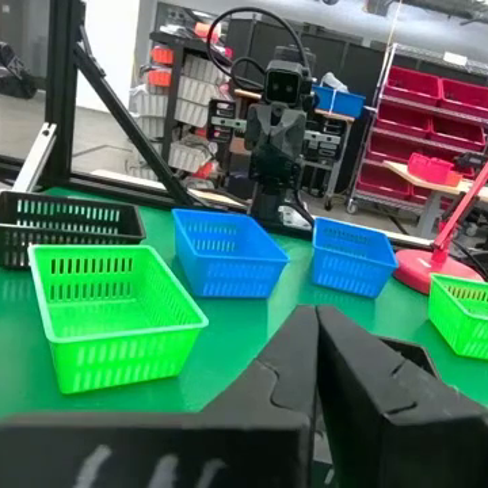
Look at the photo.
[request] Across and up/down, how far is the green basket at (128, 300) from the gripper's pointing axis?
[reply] 153 mm left; 148 mm down
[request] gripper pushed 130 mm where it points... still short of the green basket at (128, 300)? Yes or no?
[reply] Yes
